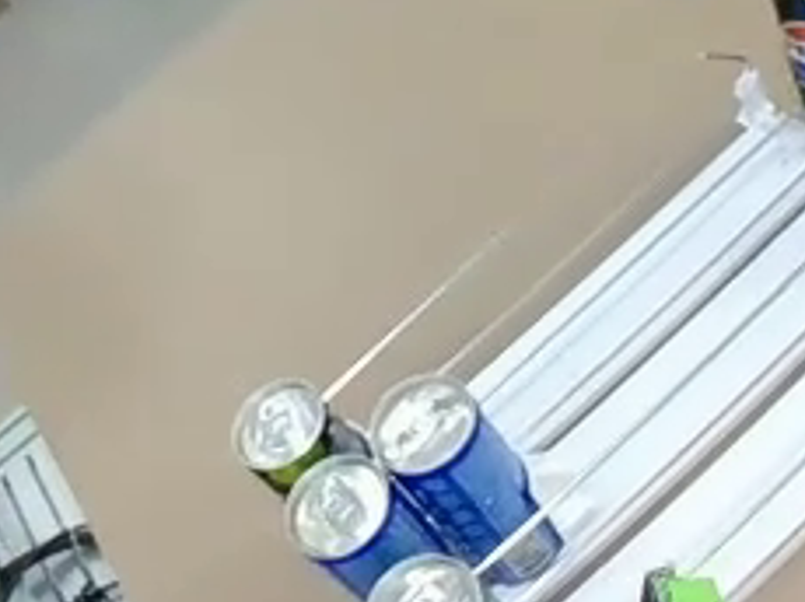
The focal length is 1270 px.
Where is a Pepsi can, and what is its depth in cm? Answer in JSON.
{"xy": [355, 523], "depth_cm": 54.5}
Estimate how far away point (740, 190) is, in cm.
72.6
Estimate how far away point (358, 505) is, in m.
0.55
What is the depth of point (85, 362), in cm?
91.8
